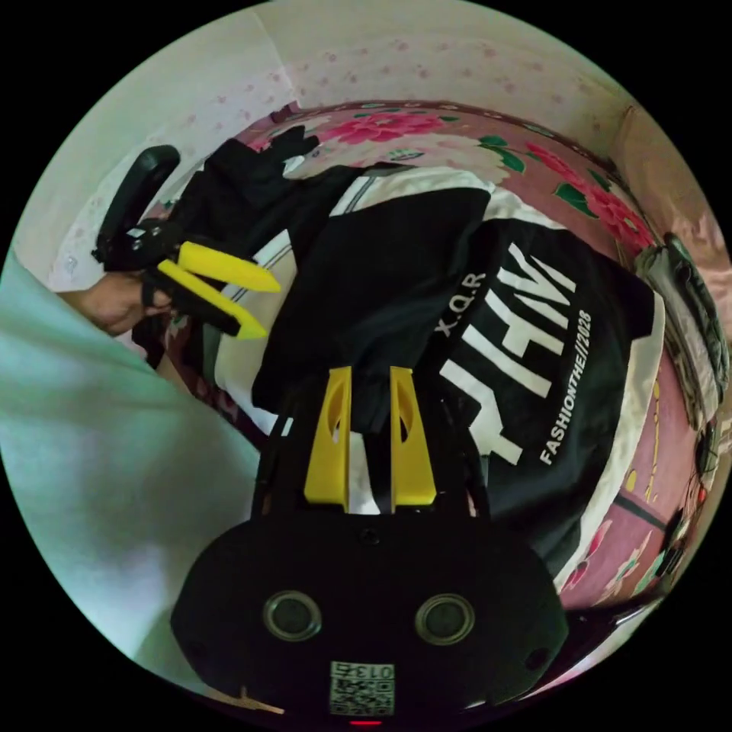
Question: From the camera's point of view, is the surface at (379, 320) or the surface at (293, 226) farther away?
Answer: The surface at (293, 226).

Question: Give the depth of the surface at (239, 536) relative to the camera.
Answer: 41 mm.

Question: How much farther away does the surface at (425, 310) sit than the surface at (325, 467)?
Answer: 151 mm.

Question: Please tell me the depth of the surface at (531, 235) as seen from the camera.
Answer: 222 mm.

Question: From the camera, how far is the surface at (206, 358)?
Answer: 239 mm.

